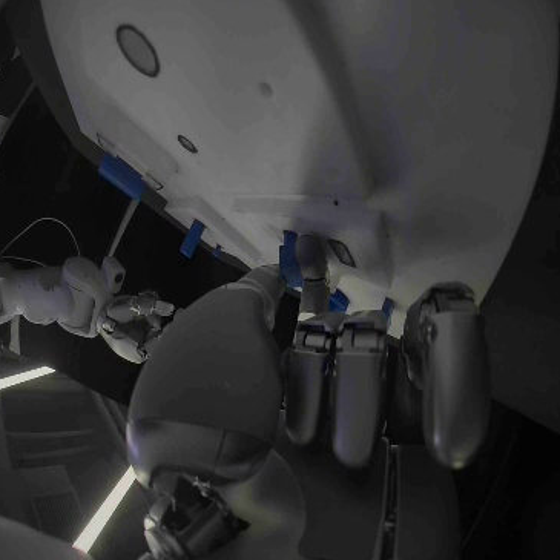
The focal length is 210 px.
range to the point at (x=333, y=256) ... 130 mm
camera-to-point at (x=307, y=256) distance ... 125 mm
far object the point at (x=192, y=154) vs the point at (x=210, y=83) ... the point at (x=192, y=154)
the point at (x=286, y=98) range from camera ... 51 mm
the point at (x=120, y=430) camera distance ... 1479 mm
